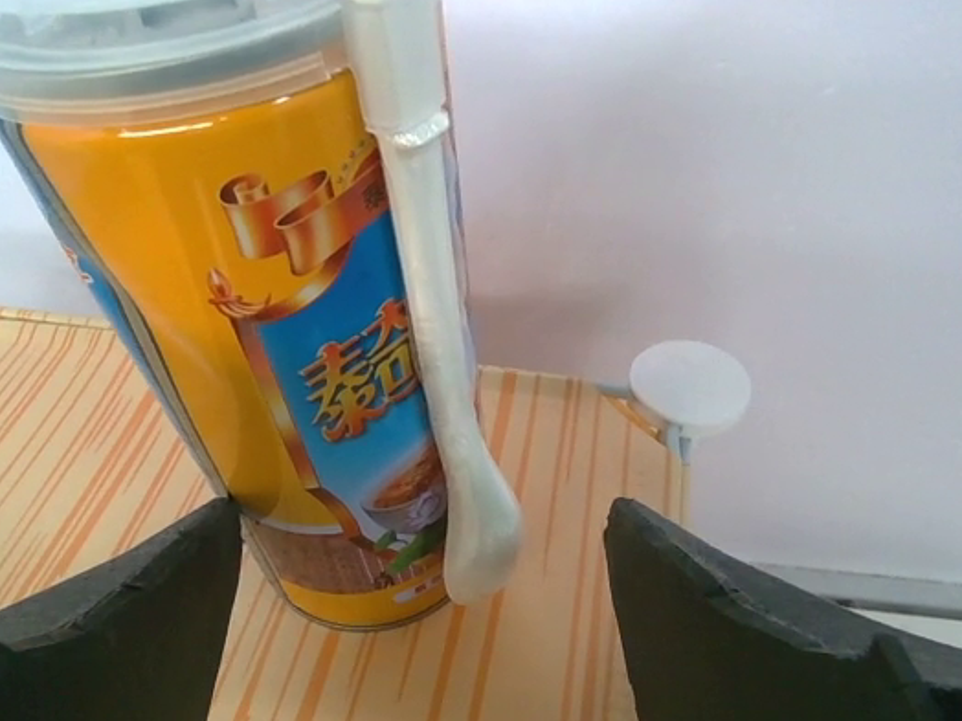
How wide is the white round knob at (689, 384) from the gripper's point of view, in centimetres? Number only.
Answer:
3.5
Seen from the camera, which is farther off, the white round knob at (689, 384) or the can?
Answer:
white round knob
